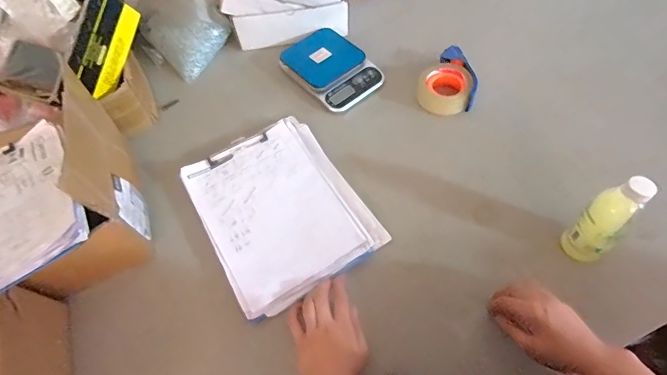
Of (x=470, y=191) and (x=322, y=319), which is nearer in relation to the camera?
(x=322, y=319)

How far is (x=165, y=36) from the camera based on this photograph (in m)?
0.834

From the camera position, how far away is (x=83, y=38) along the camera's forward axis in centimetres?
63.3

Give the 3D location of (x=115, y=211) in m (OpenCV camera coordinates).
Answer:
(-0.309, 0.034, 0.552)

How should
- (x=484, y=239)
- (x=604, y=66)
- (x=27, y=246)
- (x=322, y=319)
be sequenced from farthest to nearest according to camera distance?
(x=604, y=66) → (x=484, y=239) → (x=322, y=319) → (x=27, y=246)

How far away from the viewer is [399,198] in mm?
683

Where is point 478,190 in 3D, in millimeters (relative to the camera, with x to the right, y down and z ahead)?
(251, 6, 674)

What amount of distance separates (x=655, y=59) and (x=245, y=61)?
87.7cm

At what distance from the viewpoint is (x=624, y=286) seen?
58.0cm

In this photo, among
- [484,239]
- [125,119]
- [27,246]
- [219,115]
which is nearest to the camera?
[27,246]

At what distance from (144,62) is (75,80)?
0.269 meters

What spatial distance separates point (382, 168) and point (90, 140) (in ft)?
1.530

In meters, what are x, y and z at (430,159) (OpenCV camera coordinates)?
(0.177, -0.052, 0.712)

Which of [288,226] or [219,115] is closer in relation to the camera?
[288,226]

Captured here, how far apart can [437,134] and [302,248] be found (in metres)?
0.336

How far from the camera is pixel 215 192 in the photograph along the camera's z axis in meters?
0.676

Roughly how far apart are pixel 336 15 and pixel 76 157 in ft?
1.915

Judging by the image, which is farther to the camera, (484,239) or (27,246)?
(484,239)

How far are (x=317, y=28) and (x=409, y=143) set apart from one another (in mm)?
349

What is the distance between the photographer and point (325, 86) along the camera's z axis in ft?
2.576

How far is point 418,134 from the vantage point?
0.741m

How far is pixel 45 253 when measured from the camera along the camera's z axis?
0.427 meters

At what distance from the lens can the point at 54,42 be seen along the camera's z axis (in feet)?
2.296
